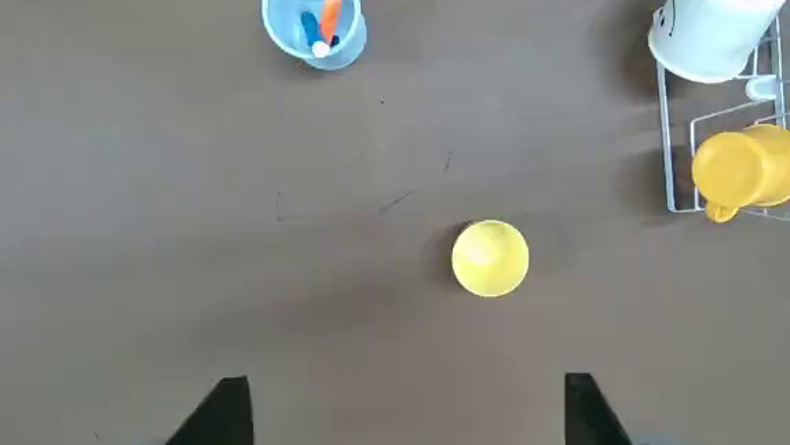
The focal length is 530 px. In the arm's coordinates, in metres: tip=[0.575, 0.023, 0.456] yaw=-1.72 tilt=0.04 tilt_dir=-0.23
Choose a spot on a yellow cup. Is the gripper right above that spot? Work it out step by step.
Yellow cup: pixel (492, 256)
Going straight down, the gripper lands at: (434, 211)
Offset right in the picture ~ 0.059 m
Offset up in the picture ~ -0.041 m
Picture right, in the arm's axes = (cos(yaw), sin(yaw)) = (cos(-1.72), sin(-1.72)) = (-0.149, -0.989)
Picture up, in the arm's axes = (-sin(yaw), cos(yaw)) = (0.989, -0.149)
Move = offset right * picture right + offset up * picture up = 0.059 * (-0.149, -0.989) + (-0.041) * (0.989, -0.149) = (-0.049, -0.052) m
Target = tip + move = (0.575, 0.023) + (-0.049, -0.052) = (0.526, -0.029) m
Distance to move = sqrt((-0.049)**2 + (-0.052)**2) = 0.071 m
Lined up (within 0.02 m)? 0.071 >= 0.02, so no
